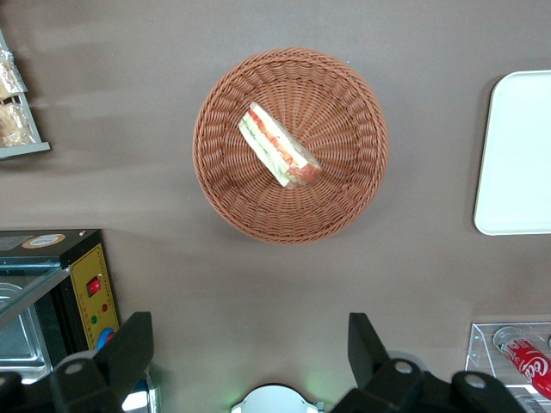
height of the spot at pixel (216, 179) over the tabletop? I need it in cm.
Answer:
3.4 centimetres
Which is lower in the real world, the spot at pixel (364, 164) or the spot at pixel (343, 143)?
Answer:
The spot at pixel (343, 143)
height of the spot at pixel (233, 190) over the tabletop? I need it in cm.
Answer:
1.7 centimetres
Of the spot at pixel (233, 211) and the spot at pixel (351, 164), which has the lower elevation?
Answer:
The spot at pixel (351, 164)
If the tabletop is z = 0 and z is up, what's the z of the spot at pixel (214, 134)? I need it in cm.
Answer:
3.1 centimetres
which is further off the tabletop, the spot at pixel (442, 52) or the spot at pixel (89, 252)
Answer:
The spot at pixel (89, 252)
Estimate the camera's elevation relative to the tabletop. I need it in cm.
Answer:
56.3 centimetres
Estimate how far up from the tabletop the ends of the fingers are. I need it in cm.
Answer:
42.3 centimetres
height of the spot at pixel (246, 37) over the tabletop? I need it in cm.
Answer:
0.0 centimetres
